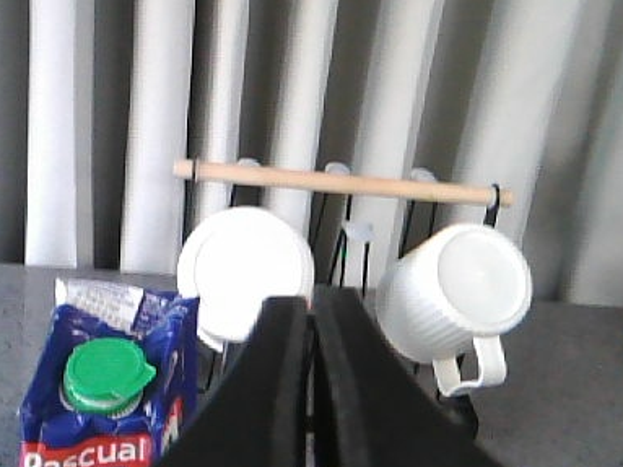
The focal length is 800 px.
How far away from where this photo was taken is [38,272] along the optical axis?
2.381 ft

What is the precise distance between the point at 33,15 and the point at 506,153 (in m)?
0.417

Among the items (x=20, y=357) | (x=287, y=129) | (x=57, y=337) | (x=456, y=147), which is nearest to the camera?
(x=57, y=337)

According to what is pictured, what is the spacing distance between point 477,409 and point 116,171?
1.226ft

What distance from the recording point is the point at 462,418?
61.3 cm

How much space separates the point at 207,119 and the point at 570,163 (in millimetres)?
357

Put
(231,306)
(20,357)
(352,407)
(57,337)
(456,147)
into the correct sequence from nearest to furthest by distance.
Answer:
(352,407) → (57,337) → (231,306) → (20,357) → (456,147)

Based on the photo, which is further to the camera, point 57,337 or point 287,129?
point 287,129

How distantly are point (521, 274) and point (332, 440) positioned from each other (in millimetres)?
456

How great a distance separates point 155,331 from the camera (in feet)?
1.151

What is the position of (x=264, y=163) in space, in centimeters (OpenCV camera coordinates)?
(-4.3, -6.4, 72.5)

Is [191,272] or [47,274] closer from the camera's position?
[191,272]

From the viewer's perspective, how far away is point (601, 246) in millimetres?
786

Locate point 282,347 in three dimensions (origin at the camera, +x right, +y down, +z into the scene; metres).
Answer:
(-0.004, 0.014, 0.099)

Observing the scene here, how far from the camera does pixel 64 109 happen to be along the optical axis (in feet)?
2.167

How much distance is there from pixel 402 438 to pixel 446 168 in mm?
691

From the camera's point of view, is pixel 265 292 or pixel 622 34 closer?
pixel 265 292

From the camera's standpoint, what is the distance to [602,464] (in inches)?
23.63

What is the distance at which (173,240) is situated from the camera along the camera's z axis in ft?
2.411

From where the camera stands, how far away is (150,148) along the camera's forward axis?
68.4 cm

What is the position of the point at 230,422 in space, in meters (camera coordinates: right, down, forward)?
(-0.008, 0.018, 0.082)

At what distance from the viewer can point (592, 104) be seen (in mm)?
749

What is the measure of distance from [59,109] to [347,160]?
0.829ft
